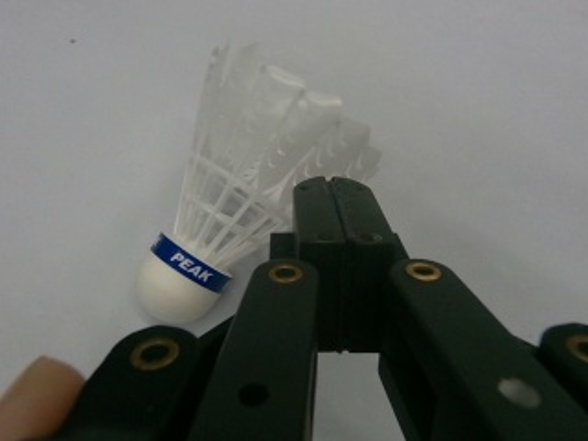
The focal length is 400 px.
estimated depth of pixel (x=476, y=193): 159 mm
pixel (x=366, y=90) z distance from camera: 180 mm
pixel (x=395, y=254) or pixel (x=37, y=127) farther away: Pixel (x=37, y=127)
